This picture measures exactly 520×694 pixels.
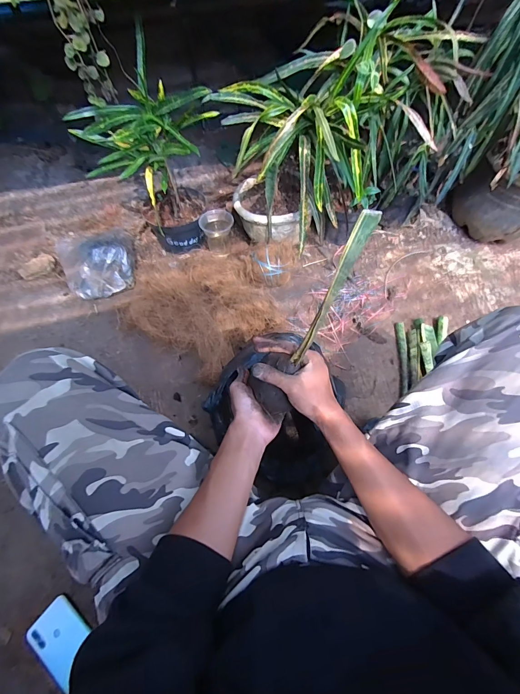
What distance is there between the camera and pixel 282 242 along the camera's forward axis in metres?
0.81

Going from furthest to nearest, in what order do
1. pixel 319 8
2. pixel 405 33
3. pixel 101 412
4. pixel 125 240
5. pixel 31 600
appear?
1. pixel 319 8
2. pixel 125 240
3. pixel 405 33
4. pixel 31 600
5. pixel 101 412

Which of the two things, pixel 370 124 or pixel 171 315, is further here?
pixel 171 315

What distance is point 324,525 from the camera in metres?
0.37

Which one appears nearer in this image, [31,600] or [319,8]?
[31,600]

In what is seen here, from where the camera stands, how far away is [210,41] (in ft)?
3.37

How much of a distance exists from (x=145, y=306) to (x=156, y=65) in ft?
2.74

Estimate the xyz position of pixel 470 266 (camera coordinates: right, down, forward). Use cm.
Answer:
(58.8, -22.4, 90.5)

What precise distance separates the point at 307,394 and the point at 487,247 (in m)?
0.87

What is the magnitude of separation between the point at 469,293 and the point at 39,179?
1392 millimetres

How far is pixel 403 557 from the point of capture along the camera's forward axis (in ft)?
1.07

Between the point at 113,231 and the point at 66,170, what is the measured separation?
46.5 centimetres

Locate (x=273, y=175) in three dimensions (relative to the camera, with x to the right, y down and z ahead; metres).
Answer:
(0.030, -0.374, 0.707)

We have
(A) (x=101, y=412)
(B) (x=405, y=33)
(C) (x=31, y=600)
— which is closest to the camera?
(A) (x=101, y=412)

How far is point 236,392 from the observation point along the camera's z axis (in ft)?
1.51

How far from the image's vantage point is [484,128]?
2.192ft

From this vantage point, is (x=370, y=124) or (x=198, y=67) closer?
(x=370, y=124)

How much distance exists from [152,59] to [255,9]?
1.153 feet

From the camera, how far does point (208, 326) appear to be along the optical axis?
2.429 feet

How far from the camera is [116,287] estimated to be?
866 mm

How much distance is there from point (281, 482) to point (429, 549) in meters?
0.34

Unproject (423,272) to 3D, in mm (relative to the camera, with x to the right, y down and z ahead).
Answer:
(454, -206, 901)

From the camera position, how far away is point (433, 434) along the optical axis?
39.3 centimetres
